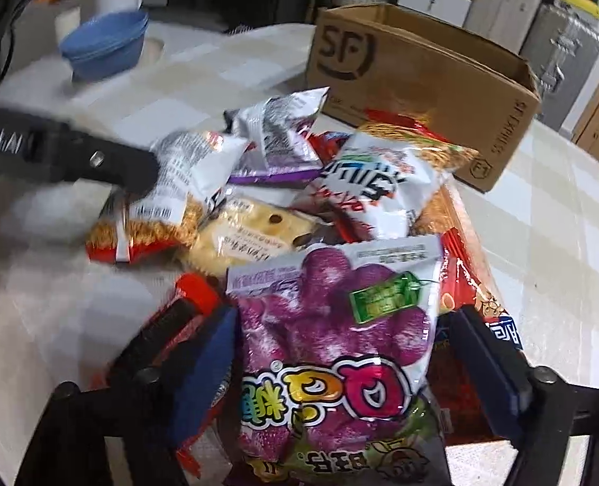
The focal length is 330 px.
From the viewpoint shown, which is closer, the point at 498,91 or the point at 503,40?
the point at 498,91

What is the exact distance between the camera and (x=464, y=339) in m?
0.09

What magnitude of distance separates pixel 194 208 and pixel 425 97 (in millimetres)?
187

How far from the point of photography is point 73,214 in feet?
0.61

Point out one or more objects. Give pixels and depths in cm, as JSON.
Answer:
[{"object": "open cardboard box", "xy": [415, 82], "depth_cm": 21.5}, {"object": "purple grape-candy bag", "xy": [335, 337], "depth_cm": 9.8}]

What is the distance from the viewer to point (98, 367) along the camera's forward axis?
0.426ft

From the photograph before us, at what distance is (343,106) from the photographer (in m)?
0.27

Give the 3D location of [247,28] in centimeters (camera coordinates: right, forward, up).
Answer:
(-41.8, 190.7, 149.1)

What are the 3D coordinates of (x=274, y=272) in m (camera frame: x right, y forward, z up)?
(-0.009, 0.118, -0.011)

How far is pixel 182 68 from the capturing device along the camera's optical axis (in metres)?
0.33

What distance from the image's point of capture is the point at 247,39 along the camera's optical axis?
41.3cm

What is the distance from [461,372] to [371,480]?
0.157 ft

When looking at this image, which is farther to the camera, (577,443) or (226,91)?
(226,91)

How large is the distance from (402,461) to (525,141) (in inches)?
16.41

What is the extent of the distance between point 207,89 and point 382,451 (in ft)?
1.10

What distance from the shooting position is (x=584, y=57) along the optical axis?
33.57 inches

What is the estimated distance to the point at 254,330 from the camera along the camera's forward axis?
0.352ft
